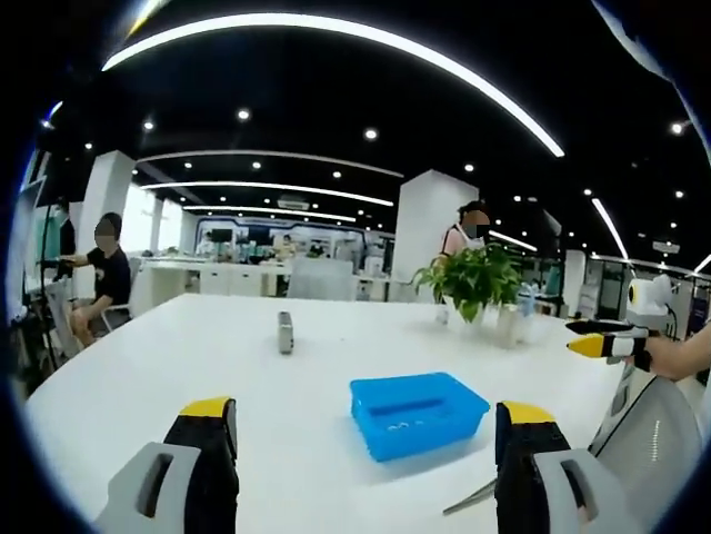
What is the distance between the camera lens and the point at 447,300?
0.83 m

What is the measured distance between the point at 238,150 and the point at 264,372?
3.93 metres

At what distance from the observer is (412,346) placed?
0.63m

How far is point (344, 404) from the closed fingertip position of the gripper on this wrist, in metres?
0.25

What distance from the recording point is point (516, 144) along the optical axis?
2043 millimetres

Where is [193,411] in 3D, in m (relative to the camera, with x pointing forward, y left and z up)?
(0.069, 0.073, -0.051)

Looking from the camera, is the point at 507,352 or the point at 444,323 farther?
the point at 444,323

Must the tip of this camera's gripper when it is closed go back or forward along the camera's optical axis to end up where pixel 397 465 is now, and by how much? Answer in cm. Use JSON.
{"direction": "forward", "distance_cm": 9.7}

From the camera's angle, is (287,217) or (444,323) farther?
(287,217)

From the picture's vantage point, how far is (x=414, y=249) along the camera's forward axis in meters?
3.33

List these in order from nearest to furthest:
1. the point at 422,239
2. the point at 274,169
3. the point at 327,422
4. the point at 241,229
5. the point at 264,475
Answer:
the point at 264,475, the point at 327,422, the point at 422,239, the point at 274,169, the point at 241,229

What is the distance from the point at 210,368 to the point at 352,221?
195.93 inches

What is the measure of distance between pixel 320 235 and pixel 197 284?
9.509 feet

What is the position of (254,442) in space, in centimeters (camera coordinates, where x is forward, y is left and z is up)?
(21.5, 13.6, -18.4)

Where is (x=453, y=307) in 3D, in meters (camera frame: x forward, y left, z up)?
(0.809, -0.311, -0.067)

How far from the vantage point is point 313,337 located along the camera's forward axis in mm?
620

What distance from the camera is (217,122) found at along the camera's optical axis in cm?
205.1

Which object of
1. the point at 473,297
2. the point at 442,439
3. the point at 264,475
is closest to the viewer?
the point at 264,475

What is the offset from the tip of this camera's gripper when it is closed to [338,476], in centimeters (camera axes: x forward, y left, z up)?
(7.4, 3.5, -14.0)

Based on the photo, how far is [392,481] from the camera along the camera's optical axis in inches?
7.38

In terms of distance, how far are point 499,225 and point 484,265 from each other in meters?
4.78

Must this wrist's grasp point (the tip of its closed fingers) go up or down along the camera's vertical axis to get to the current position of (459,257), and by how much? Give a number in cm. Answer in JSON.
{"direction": "up", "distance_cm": 16.8}

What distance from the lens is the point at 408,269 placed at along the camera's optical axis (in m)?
3.45

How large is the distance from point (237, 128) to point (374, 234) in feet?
11.74

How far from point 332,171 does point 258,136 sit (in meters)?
1.72

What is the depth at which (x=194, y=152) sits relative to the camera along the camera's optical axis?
2.59 metres

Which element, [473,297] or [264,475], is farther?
[473,297]
